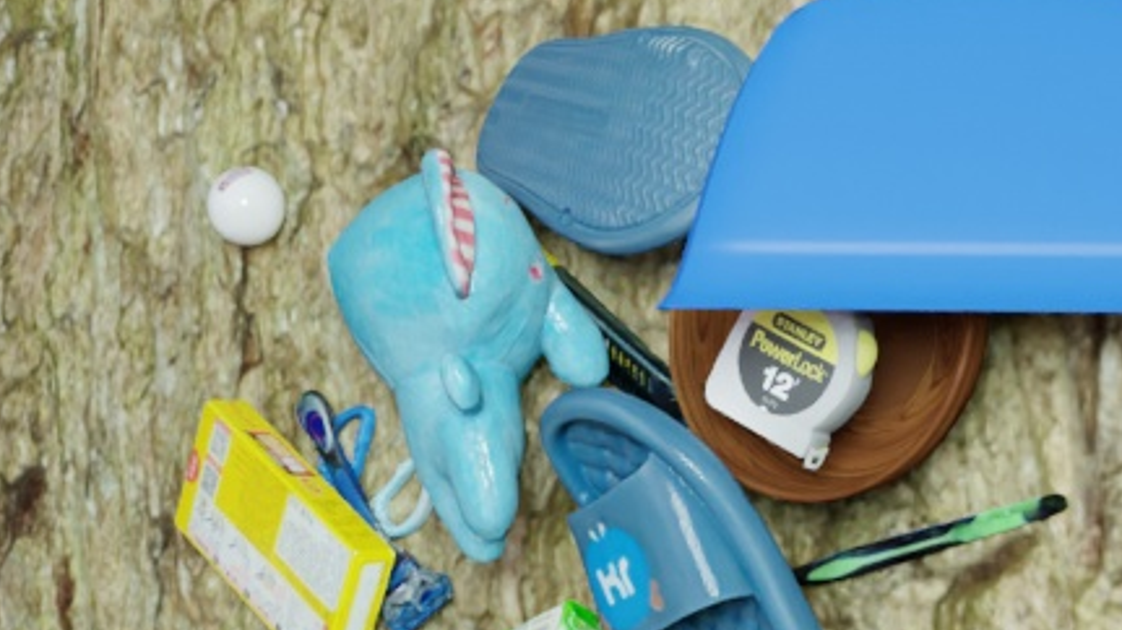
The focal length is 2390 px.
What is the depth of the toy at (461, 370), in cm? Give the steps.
Edges: (351, 220), (503, 548)
Physical size ≈ 16.4 cm
Size in the image = √((503 - 351)² + (548 - 220)²) = 362 px
Distance from the camera = focal length · physical size / size in the image = 2390 · 16.4 / 362 = 108.3 cm
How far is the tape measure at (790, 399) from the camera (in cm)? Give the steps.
Edges: (853, 313), (768, 442)
Physical size ≈ 6.3 cm
Size in the image = √((853 - 768)² + (442 - 313)²) = 154 px
Distance from the camera = focal length · physical size / size in the image = 2390 · 6.3 / 154 = 97.8 cm
